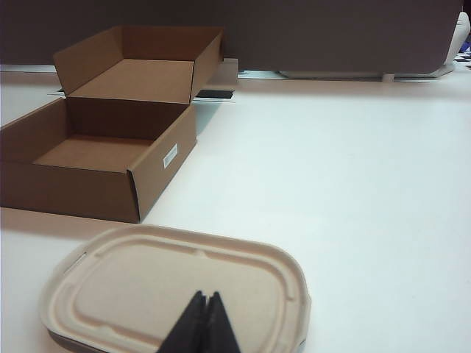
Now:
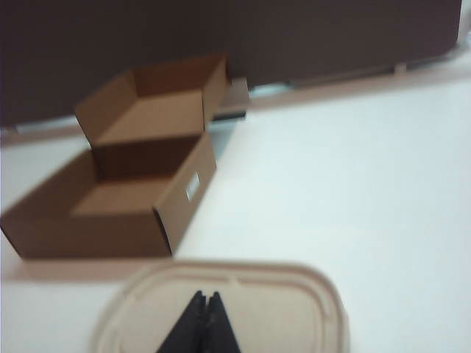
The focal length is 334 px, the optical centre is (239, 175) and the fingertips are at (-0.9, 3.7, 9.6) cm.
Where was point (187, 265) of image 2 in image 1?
[155, 232]
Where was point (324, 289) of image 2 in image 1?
[290, 272]
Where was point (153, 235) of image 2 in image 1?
[123, 198]
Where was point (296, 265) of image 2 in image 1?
[266, 246]
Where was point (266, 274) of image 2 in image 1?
[234, 251]
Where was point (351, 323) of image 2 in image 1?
[312, 306]
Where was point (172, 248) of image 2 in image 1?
[141, 213]
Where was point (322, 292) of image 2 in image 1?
[287, 274]
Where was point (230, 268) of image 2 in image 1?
[199, 241]
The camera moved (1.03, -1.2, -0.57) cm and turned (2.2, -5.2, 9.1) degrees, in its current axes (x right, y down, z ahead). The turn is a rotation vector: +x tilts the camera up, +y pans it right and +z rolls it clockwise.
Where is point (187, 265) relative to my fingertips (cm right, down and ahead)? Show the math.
Match in image 1: (155, 232)
Lens distortion: small, but the parallax is too slight for a reliable depth
Depth by eye ≈ 33.0 cm
Right of the camera = (x - centre x) * depth / focal length = (187 - 239) * 33.0 / 334 = -5.1 cm
Down from the camera = (y - centre y) * depth / focal length = (265 - 175) * 33.0 / 334 = 8.9 cm
From the fingertips = (right, down, depth) - fingertips = (-5.1, 8.9, 33.0) - (-0.9, 3.7, 9.6) = (-4.2, 5.2, 23.4) cm
Between the fingers? no
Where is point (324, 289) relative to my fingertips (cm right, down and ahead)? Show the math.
Match in image 1: (290, 272)
Lens distortion: small
Corrected for the turn = (290, 272) rotated by (-2.2, 5.2, -9.1) degrees = (339, 276)
Shift in x = 339 - 324 = 15 px
Pixels from centre = 339 - 239 = 100 px
Depth = (focal length * move right - pixels from centre * move ahead) / shift = (334 * 1.03 - 100 * (-0.57)) / 15 = (344.02 - (-57)) / 15 = 401.02 / 15 = 26.7 cm
Right of the camera = (x - centre x) * depth / focal length = (324 - 239) * 26.7 / 334 = 6.8 cm
Down from the camera = (y - centre y) * depth / focal length = (289 - 175) * 26.7 / 334 = 9.1 cm
From the fingertips = (right, down, depth) - fingertips = (6.8, 9.1, 26.7) - (-0.9, 3.7, 9.6) = (7.7, 5.4, 17.1) cm
Between the fingers? no
